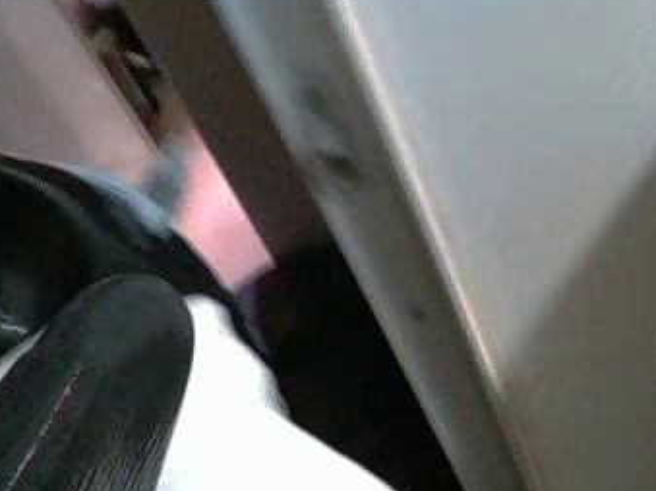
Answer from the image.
The vector from the surface at (x=593, y=186) to the surface at (x=180, y=329) has a length of 336 mm.
As the crow flies, the surface at (x=488, y=416) to the surface at (x=540, y=296) is 112 mm.
Of the surface at (x=593, y=186) and the surface at (x=488, y=416), the one sitting further away is the surface at (x=488, y=416).
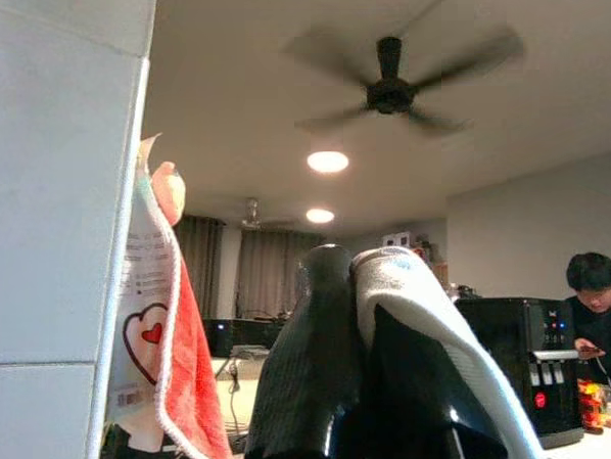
The vector from the surface at (x=125, y=155) to the surface at (x=448, y=345) has a length of 410 mm.
As the crow flies, the surface at (x=508, y=425) to the surface at (x=153, y=357) is 468 mm.
Of the surface at (x=508, y=425) and the surface at (x=125, y=155), the one sitting further away is the surface at (x=125, y=155).
